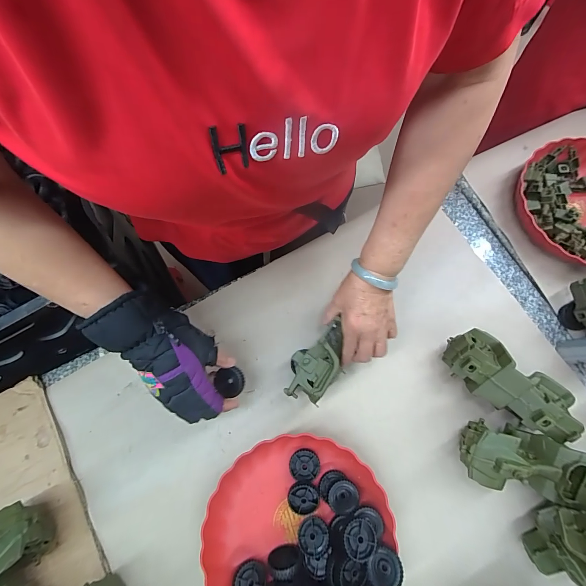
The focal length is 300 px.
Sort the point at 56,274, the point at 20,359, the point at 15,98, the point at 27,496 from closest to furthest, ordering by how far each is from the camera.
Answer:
the point at 15,98, the point at 56,274, the point at 27,496, the point at 20,359

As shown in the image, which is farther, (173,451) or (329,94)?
(173,451)

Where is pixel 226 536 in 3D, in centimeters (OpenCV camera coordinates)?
(-9.2, 34.0, 42.4)

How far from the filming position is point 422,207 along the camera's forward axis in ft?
1.099

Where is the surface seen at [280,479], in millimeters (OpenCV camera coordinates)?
(-19, 274, 447)

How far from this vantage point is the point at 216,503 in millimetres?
432

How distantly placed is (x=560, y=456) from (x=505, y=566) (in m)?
0.177

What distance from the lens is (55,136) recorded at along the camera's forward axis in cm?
15.3

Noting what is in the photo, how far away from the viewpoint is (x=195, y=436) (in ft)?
1.538

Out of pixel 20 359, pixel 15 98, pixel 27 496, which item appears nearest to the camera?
pixel 15 98

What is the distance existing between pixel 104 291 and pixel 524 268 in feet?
2.136

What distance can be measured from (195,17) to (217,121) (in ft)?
0.141

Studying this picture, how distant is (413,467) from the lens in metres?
0.457

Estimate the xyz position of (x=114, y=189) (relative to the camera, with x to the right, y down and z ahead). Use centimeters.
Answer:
(-10.5, -6.1, 18.0)

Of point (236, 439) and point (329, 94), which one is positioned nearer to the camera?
point (329, 94)

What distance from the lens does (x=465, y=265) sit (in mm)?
546

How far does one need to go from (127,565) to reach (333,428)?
337 millimetres

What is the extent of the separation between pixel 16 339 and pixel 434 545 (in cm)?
68.4

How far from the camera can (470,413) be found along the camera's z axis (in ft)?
1.556

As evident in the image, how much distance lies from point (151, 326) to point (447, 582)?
0.518 metres

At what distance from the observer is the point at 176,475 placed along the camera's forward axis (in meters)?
0.451

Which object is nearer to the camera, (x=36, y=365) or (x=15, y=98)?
(x=15, y=98)

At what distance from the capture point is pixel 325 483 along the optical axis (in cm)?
44.1
